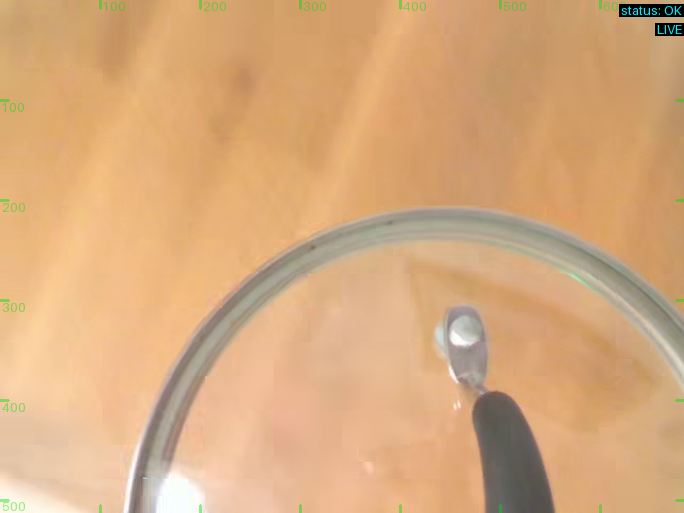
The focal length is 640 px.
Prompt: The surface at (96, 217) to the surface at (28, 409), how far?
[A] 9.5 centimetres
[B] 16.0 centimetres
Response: A

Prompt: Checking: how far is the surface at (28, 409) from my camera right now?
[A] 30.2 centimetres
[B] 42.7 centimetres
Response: A

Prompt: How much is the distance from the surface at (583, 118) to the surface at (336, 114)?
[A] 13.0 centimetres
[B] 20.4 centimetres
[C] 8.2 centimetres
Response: A

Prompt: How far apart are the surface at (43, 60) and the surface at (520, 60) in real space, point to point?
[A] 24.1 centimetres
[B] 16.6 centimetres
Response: A

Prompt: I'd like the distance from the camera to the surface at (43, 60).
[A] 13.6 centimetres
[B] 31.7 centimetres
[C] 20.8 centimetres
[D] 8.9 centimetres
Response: B

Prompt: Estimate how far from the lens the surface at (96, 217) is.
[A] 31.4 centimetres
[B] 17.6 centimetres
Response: A

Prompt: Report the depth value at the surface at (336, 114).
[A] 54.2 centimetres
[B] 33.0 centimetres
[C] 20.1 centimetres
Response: B

